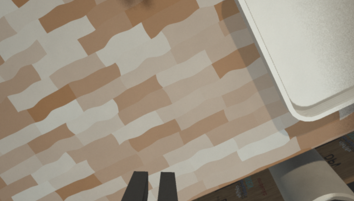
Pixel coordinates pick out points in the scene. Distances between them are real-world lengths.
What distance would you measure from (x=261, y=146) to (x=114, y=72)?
20.6 cm

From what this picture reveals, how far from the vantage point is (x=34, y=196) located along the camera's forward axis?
0.398 metres

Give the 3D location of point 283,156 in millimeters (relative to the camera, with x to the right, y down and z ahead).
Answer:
(139, 72, 367)

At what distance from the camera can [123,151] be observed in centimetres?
37.1

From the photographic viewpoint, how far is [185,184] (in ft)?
1.263

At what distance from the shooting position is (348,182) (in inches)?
29.02

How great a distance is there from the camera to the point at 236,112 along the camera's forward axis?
0.349 meters

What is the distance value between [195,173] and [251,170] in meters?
0.074

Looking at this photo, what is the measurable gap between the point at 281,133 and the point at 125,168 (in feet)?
0.683

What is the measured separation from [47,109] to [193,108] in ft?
0.595

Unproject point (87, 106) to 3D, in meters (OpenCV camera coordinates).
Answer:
(-0.110, 0.007, 0.352)

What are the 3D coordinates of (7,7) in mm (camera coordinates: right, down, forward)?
(-186, -102, 317)

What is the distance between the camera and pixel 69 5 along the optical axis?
31.4 centimetres

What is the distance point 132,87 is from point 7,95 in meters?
0.154

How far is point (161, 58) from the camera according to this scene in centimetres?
33.0

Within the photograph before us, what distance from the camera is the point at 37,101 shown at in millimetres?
352

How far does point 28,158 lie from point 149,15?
245 mm

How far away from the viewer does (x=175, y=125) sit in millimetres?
357
